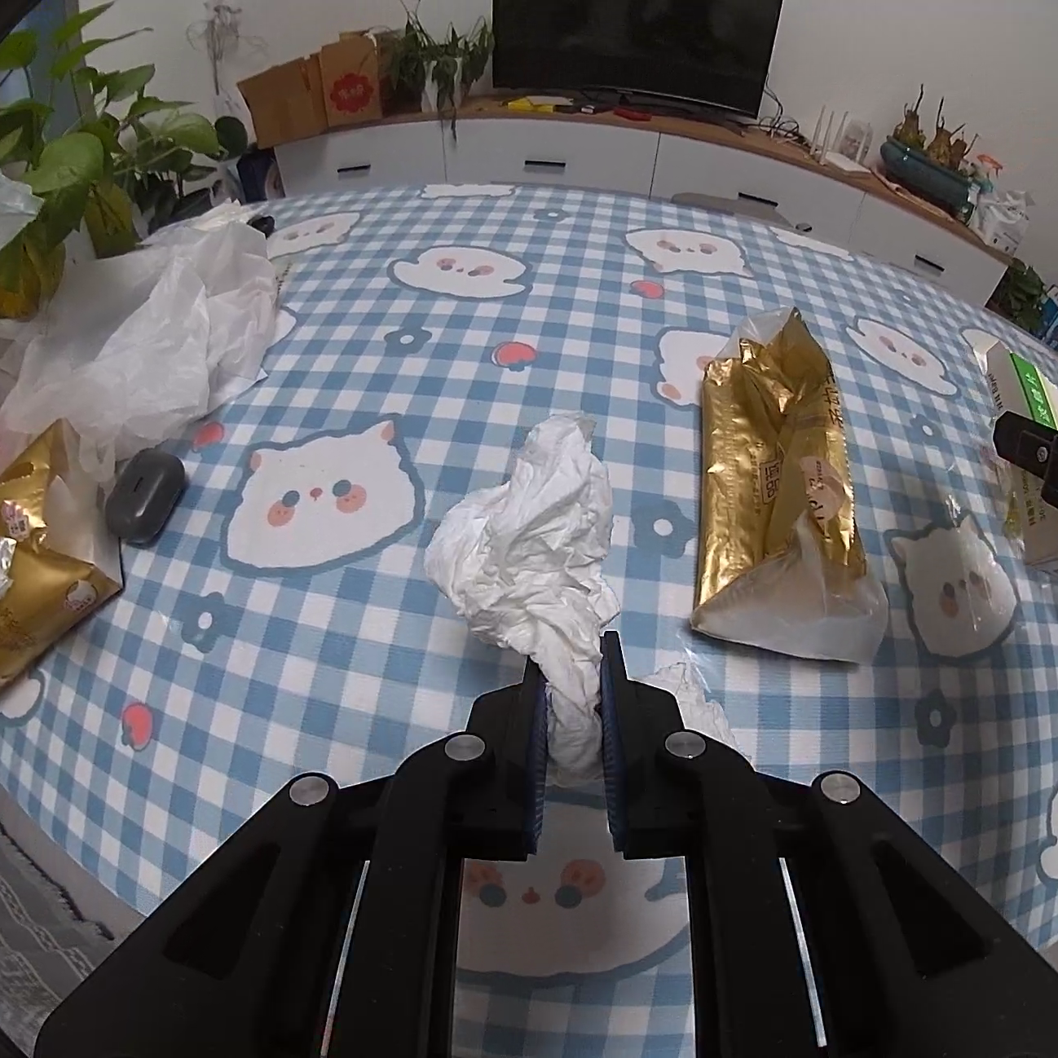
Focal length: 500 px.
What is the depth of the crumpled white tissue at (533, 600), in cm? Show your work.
Real size ≈ 3.9 cm
Opposite edges: (454, 606), (615, 595)
Apparent size = √((615 - 454)² + (606 - 595)²) = 161 px
Depth = focal length · real size / apparent size = 500 · 3.9 / 161 = 12.1 cm
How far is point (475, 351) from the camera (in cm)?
27.1
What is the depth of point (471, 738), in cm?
8.1
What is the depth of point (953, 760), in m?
0.168
